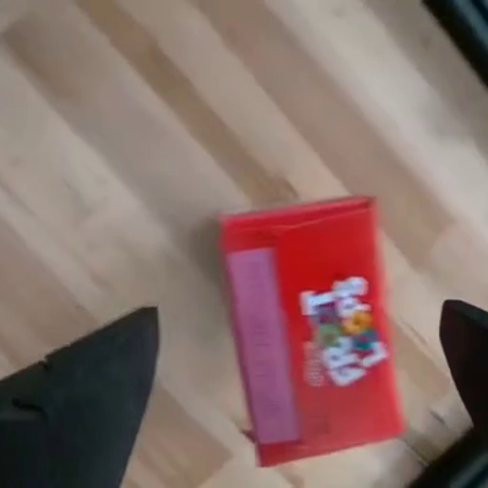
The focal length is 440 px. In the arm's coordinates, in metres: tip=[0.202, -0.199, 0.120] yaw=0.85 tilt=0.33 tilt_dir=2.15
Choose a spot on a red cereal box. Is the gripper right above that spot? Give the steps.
Red cereal box: pixel (312, 324)
Going straight down, the gripper lands at: (299, 311)
Gap right in the picture ≈ 0.004 m
Gap up in the picture ≈ -0.003 m
Picture right, in the arm's axes = (cos(yaw), sin(yaw)) = (cos(0.85), sin(0.85)) = (0.660, 0.751)
Picture up, in the arm's axes = (-sin(yaw), cos(yaw)) = (-0.751, 0.660)
Move = gap right · picture right + gap up · picture up = 0.004 · (0.660, 0.751) + (-0.003) · (-0.751, 0.660) = (0.005, 0.001) m
New position = tip + move = (0.202, -0.199) + (0.005, 0.001) = (0.207, -0.198) m
Distance to move = √(0.005² + 0.001²) = 0.005 m
Lined up (within 0.02 m)? 0.005 < 0.02, so yes
